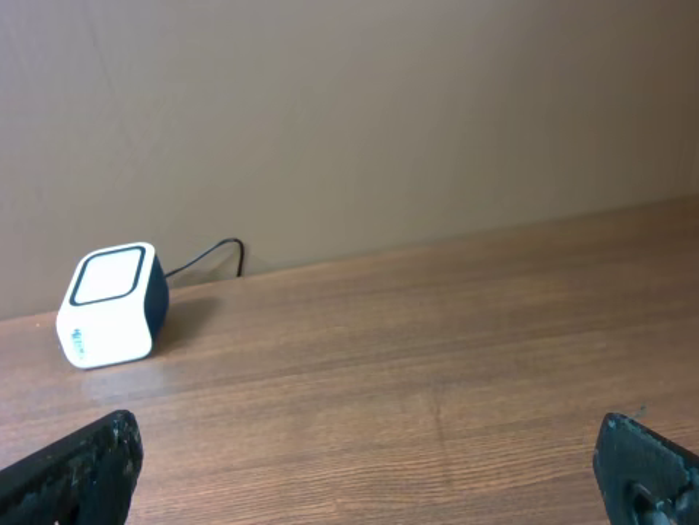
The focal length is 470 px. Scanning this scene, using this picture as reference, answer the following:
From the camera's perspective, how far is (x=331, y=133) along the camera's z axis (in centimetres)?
57.8

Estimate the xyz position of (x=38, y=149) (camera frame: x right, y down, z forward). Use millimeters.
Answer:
(-371, -135, 574)

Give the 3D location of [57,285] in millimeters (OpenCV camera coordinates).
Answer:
(-393, 30, 648)

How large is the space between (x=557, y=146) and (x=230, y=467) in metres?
0.52

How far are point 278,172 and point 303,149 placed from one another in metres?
0.04

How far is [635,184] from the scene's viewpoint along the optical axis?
0.62 m

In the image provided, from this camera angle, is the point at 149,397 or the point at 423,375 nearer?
the point at 423,375

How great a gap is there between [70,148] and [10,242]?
159 millimetres

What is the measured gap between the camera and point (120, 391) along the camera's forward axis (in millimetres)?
454

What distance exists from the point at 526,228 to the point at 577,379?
30.8cm

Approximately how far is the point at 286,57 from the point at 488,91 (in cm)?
24.3

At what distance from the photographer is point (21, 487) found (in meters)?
0.07

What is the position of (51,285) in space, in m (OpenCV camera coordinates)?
(-0.401, 0.030, 0.648)

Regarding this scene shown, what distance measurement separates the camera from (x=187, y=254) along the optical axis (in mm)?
637

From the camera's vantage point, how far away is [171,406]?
0.42 metres

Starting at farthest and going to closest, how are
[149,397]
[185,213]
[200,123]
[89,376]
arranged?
[185,213]
[200,123]
[89,376]
[149,397]

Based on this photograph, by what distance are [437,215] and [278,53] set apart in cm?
27.8

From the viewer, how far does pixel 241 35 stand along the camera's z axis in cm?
53.0

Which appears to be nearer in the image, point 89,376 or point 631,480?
point 631,480

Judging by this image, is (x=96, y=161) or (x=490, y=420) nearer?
(x=490, y=420)

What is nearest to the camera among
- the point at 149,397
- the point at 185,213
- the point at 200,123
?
the point at 149,397

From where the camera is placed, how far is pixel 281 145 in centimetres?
58.2

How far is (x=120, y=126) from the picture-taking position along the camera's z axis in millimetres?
566
